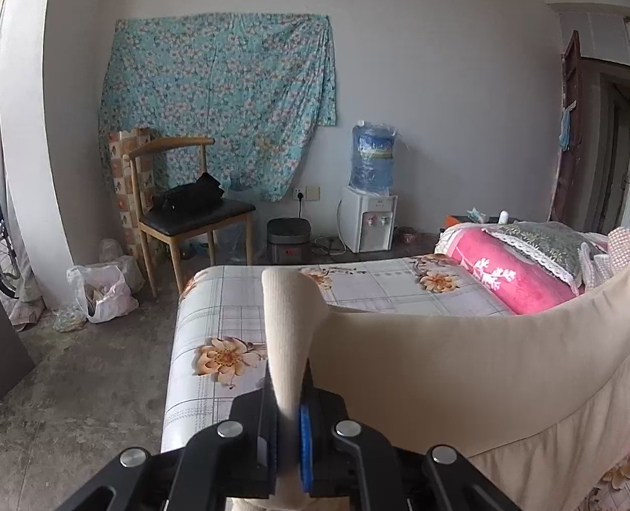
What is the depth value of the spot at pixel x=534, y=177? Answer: That's 224 centimetres.
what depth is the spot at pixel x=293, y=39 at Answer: The camera is 147 centimetres from the spot at pixel x=293, y=39.
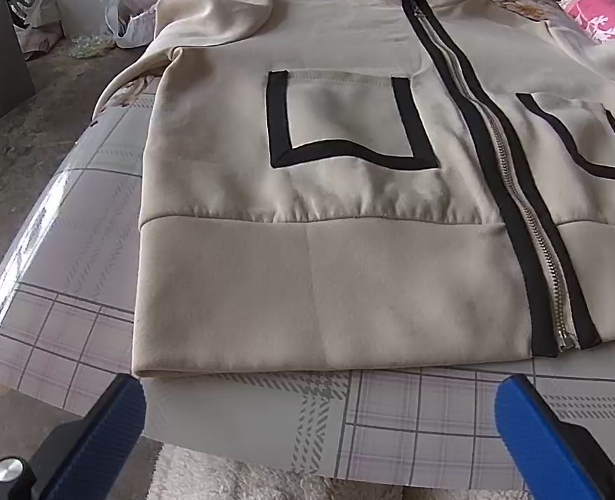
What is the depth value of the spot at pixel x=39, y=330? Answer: That's 18 centimetres.
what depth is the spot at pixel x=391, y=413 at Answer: The camera is 17 centimetres from the spot at pixel x=391, y=413.
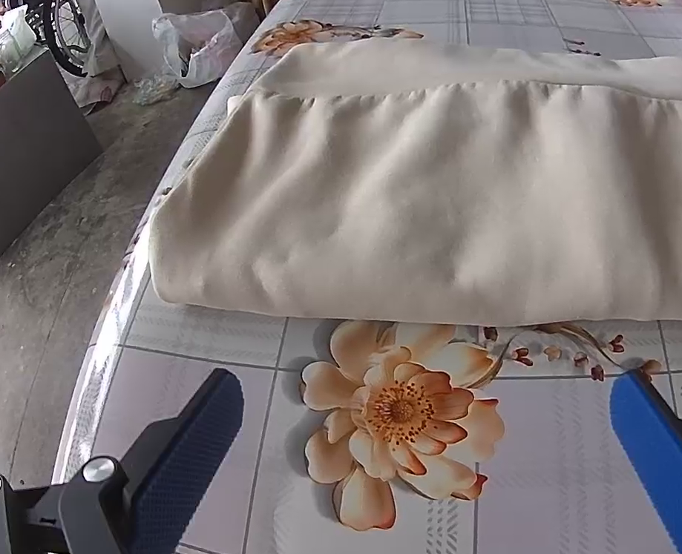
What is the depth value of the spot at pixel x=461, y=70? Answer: That's 29 centimetres.
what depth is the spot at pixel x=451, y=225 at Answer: The camera is 23 centimetres from the spot at pixel x=451, y=225.
